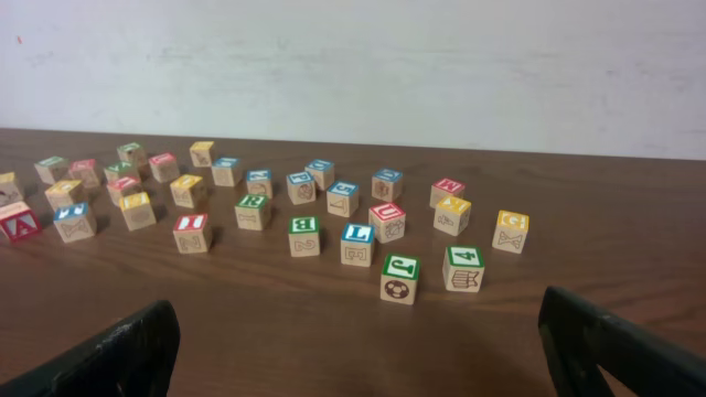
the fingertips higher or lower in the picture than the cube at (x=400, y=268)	lower
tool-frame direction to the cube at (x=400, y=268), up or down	down
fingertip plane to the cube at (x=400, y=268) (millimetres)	187
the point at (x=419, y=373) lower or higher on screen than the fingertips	lower
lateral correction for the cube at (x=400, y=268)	right
